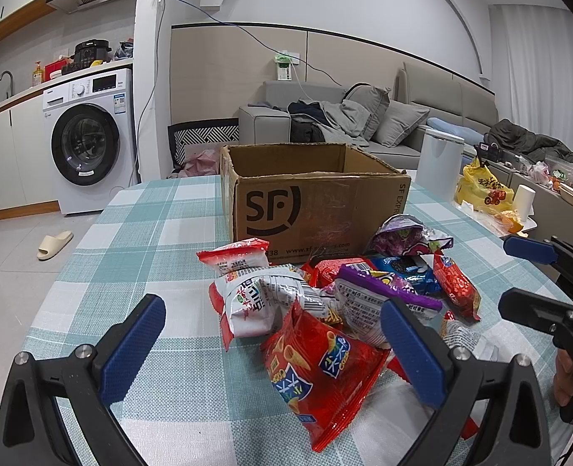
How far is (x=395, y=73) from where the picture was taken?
2.452 m

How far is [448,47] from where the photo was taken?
91.74 inches

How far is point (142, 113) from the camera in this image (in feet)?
4.609

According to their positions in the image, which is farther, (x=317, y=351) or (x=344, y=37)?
(x=344, y=37)

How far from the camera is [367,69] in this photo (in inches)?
93.75

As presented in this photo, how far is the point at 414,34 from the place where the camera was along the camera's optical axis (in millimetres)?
2210

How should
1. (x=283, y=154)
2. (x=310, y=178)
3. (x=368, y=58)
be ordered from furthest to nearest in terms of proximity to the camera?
(x=368, y=58) → (x=283, y=154) → (x=310, y=178)

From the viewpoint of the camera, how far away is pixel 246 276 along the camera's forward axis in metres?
0.220

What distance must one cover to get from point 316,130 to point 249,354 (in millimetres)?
1626

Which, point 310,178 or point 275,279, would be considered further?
point 310,178

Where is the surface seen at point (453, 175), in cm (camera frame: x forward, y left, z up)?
(79.6, -62.3, 20.5)

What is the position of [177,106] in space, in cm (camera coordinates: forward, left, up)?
(210.9, 103.6, 122.0)

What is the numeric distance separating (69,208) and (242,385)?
6.732ft

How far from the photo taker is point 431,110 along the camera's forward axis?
8.278ft

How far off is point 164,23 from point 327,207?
7.384 ft

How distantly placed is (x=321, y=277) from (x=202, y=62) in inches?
99.34

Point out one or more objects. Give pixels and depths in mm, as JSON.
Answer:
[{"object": "open cardboard box", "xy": [313, 207], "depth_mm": 300}, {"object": "sofa", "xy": [392, 153], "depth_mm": 1813}, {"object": "white pack", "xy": [254, 304], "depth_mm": 205}, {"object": "red corn-snack bag", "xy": [321, 375], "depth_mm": 137}, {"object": "yellow bag", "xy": [484, 191], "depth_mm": 817}, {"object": "washing machine", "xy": [87, 140], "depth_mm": 1327}]

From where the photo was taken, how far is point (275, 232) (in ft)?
0.997
